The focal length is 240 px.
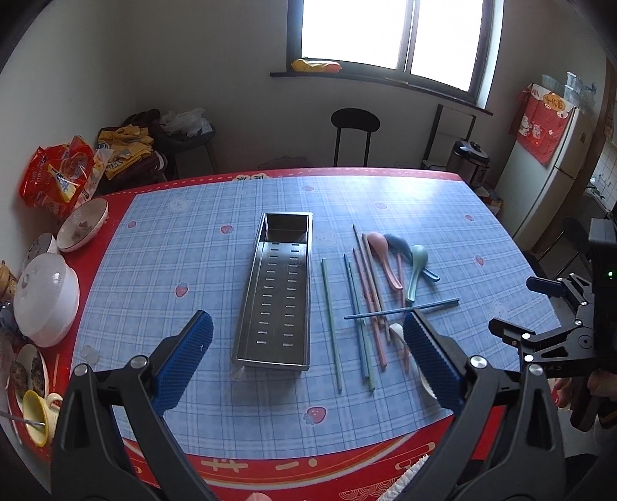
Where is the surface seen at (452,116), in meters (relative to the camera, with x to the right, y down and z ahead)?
(0.963, -0.884, 1.204)

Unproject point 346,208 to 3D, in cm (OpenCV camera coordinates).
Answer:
(8.4, -8.9, 52.9)

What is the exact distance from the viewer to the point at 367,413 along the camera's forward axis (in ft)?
0.825

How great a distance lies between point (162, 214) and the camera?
0.492m

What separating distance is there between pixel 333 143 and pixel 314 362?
1.257 metres

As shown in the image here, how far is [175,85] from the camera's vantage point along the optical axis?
0.871m

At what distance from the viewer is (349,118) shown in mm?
1041

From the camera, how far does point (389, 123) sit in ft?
4.072

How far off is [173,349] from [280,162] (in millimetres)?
1343

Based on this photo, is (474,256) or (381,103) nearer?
(474,256)

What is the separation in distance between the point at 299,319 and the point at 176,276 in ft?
0.774

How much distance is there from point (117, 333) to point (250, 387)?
25.7cm

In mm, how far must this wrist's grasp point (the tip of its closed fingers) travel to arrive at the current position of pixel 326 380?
213

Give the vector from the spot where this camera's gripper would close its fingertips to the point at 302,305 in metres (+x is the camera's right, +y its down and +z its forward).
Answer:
(-0.009, 0.055, 0.231)

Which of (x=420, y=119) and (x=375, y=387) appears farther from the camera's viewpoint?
(x=420, y=119)

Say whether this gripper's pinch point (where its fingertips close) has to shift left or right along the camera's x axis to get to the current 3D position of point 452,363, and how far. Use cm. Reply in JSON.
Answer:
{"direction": "right", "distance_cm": 5.3}

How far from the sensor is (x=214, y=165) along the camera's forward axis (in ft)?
3.990

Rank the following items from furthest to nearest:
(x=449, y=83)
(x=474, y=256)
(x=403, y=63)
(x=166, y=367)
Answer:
1. (x=449, y=83)
2. (x=403, y=63)
3. (x=474, y=256)
4. (x=166, y=367)

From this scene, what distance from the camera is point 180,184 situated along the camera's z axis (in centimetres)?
58.0

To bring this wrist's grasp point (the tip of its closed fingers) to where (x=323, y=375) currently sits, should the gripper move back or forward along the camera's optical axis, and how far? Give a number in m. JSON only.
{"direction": "forward", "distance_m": 0.159}

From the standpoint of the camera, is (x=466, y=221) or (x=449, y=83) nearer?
(x=466, y=221)

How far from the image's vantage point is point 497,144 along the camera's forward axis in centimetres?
136.1

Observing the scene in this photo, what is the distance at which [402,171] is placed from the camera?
67.2 centimetres

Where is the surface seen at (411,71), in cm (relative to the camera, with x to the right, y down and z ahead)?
(65.3, -111.9, 109.6)

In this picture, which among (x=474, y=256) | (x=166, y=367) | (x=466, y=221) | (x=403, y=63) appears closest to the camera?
(x=166, y=367)

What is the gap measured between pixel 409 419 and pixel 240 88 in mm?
1368

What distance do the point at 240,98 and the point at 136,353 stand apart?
1.200m
